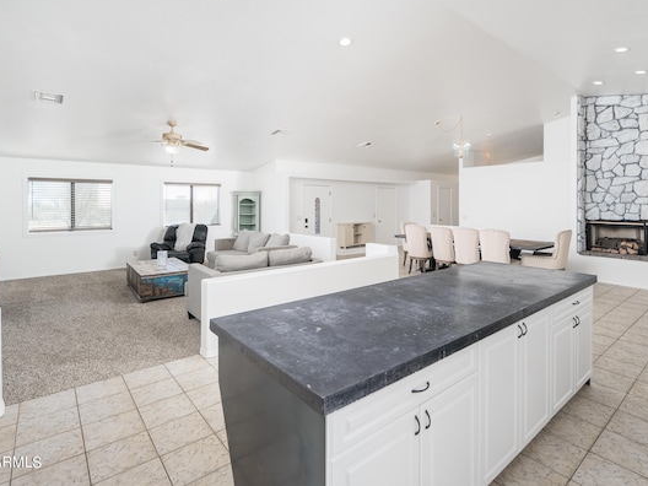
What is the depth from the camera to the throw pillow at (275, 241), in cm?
572.3
